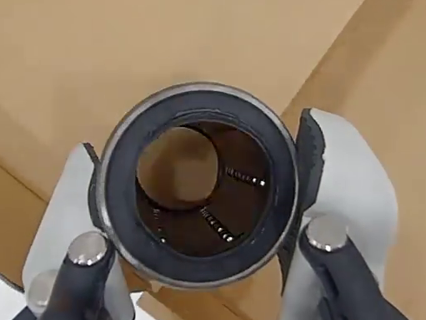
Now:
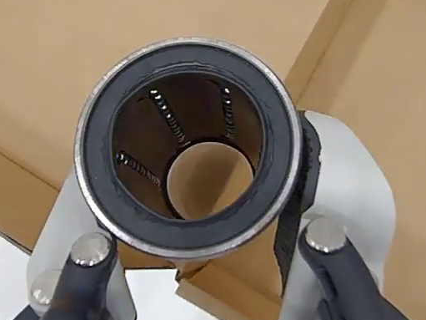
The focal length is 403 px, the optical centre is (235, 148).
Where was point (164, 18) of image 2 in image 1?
[217, 52]
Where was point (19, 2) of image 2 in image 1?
[56, 18]
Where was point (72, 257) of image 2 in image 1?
on the gripper
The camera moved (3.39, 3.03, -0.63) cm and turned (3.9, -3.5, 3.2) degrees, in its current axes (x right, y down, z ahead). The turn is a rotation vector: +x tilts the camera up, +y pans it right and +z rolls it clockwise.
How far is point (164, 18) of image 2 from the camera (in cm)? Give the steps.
Match in image 1: (217, 52)
Lens distortion: small
With the camera's turn undone = (217, 52) rotated by (-3.9, 3.5, -3.2) degrees = (237, 81)
Disparity in x = 237 - 164 = 73 px
Pixels from centre = 237 - 235 = 2 px
Depth = (focal length * move right - pixels from centre * move ahead) / disparity = (403 * 3.39 - 2 * (-0.63)) / 73 = (1366.17 - (-1.26)) / 73 = 1367.43 / 73 = 18.7 cm
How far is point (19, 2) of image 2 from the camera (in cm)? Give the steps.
Match in image 1: (56, 18)
Lens distortion: small
With the camera's turn undone = (56, 18) rotated by (-3.9, 3.5, -3.2) degrees = (82, 59)
Disparity in x = 82 - 19 = 63 px
Pixels from centre = 82 - 235 = -153 px
Depth = (focal length * move right - pixels from centre * move ahead) / disparity = (403 * 3.39 - (-153) * (-0.63)) / 63 = (1366.17 - 96.39) / 63 = 1269.78 / 63 = 20.2 cm
